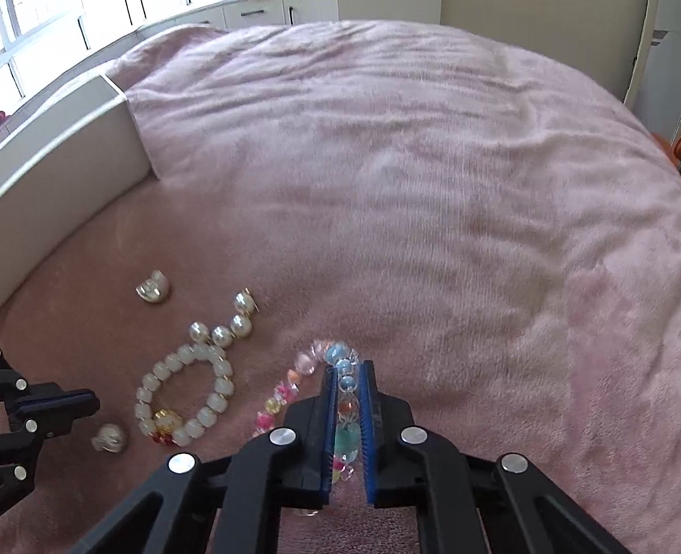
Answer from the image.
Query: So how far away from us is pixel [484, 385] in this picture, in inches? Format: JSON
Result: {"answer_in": 5.7}
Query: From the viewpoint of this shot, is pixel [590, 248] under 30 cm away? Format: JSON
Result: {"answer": true}
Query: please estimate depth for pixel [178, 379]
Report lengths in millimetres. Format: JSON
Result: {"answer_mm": 169}
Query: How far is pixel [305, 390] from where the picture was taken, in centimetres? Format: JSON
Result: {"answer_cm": 15.7}
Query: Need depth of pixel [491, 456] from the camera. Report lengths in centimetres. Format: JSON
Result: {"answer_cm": 12.5}
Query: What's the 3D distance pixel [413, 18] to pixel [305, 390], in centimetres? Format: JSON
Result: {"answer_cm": 126.9}
